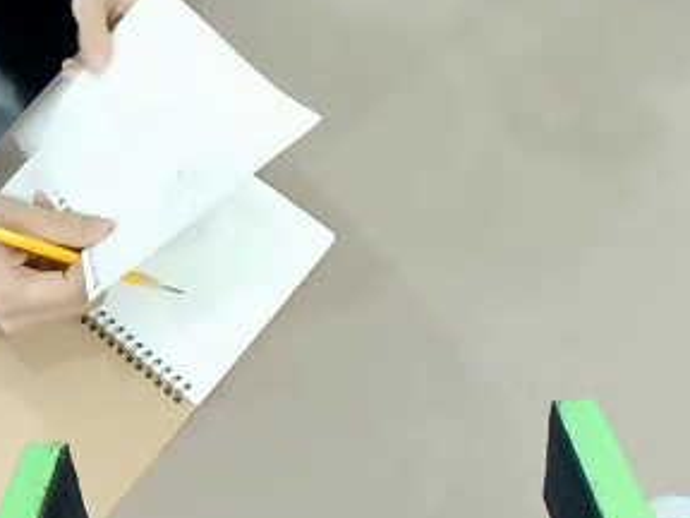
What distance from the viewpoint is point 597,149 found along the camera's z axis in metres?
0.574

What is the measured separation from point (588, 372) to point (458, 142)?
0.573ft

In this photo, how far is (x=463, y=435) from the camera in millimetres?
527

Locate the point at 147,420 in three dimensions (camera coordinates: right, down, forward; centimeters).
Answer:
(-12.3, 10.4, 53.4)

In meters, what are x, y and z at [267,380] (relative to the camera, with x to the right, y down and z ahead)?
(-0.048, 0.076, 0.540)

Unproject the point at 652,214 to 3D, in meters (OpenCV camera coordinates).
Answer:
(0.208, -0.027, 0.561)

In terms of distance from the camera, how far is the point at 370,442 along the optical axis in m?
0.528

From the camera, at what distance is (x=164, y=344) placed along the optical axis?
1.790 feet

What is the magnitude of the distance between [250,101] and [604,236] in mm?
248

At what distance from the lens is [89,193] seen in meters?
0.531

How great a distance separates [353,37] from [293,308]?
0.199 metres

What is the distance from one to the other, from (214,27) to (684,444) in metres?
0.434

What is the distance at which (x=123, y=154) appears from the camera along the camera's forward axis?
1.724 ft

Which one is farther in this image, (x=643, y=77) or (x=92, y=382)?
(x=643, y=77)

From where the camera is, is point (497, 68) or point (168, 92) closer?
point (168, 92)

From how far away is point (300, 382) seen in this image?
539 millimetres

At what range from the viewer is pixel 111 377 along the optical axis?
1.779 feet

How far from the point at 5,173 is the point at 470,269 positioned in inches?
13.02

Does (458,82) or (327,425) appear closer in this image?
(327,425)

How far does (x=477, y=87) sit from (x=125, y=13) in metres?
0.245

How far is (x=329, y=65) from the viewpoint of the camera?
599mm
